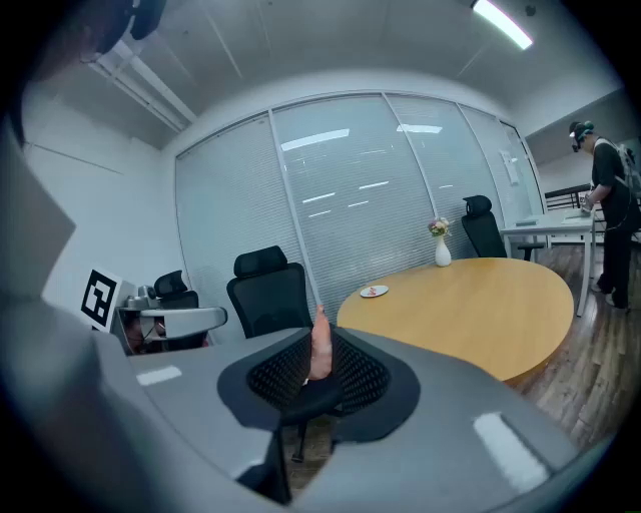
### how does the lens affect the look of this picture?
it's a wide fisheye view, with curved lines and dark corners.

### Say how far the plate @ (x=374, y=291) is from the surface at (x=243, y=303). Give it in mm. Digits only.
787

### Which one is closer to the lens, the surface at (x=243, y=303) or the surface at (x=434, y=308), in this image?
surface at (x=434, y=308)

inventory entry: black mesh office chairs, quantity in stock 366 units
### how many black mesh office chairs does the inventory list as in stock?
the inventory lists 366 units in stock.

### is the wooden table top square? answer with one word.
no

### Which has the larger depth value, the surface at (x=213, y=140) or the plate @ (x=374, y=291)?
surface at (x=213, y=140)

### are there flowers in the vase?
yes, there are some

